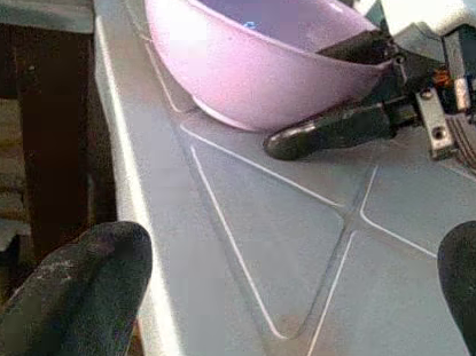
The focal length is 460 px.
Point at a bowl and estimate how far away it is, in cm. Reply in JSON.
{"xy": [240, 29], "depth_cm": 18.9}
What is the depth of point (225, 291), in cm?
15.8
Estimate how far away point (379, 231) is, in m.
0.213
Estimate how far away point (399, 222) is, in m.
0.224
